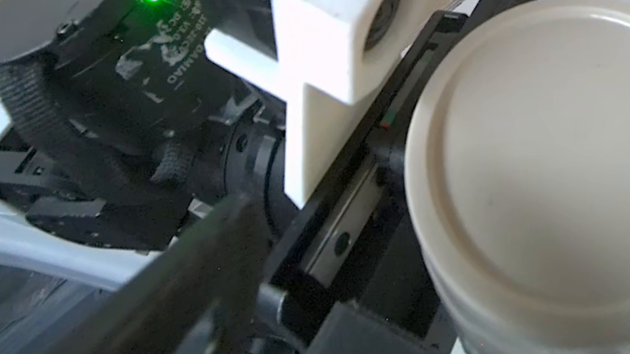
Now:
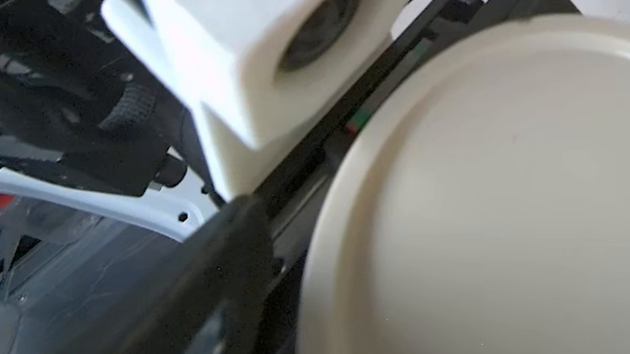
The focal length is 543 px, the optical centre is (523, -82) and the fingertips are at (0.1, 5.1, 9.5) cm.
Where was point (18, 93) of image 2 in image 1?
[86, 148]
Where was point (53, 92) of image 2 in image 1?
[110, 148]
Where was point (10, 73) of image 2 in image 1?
[79, 131]
